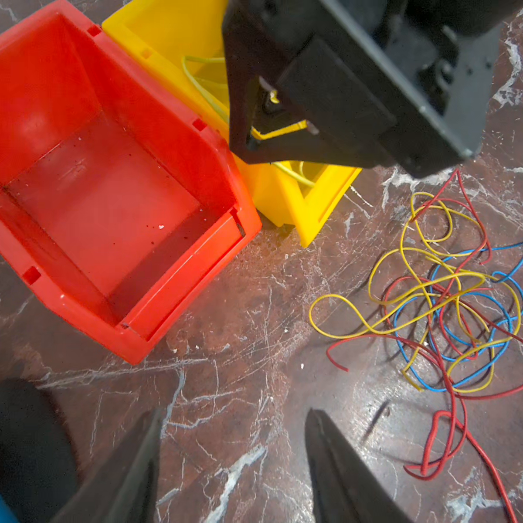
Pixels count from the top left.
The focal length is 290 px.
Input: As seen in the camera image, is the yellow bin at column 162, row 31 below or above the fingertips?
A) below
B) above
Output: B
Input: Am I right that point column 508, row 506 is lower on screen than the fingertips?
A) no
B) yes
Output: B
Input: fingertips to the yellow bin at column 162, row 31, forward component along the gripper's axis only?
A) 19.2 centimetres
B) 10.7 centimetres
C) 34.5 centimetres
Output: A
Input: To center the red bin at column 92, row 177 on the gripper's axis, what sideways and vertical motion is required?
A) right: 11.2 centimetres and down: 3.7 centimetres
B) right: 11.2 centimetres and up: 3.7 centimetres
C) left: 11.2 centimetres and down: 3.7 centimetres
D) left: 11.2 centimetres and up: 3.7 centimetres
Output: D
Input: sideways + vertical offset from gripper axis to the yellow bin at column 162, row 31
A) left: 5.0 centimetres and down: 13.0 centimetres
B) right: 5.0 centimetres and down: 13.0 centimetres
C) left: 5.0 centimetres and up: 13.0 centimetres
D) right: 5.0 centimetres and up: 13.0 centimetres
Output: C
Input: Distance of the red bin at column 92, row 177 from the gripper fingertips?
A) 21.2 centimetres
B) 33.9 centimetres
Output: A
